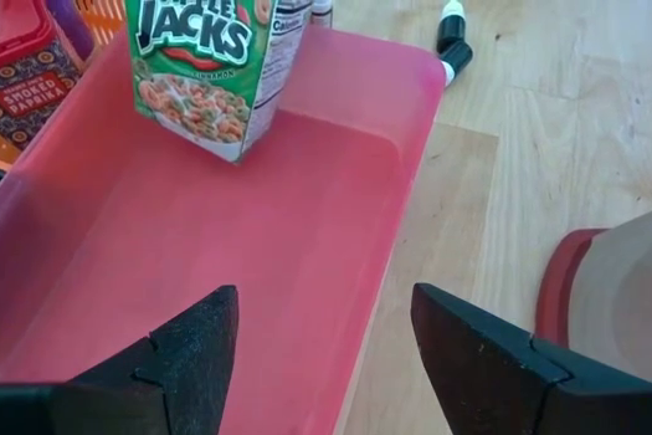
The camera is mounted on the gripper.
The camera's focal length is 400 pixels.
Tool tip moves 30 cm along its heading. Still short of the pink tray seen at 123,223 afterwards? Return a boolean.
false
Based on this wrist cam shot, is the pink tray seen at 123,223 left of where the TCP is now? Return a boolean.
true
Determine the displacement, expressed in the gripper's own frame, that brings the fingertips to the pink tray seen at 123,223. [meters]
left: 0.113 m, down: 0.028 m and forward: 0.142 m
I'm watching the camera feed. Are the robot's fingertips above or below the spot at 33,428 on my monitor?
above
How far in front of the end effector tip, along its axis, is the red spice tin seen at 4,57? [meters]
approximately 0.132 m
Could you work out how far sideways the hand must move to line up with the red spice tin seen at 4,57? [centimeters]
left: 16.0 cm
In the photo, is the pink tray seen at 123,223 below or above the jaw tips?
above
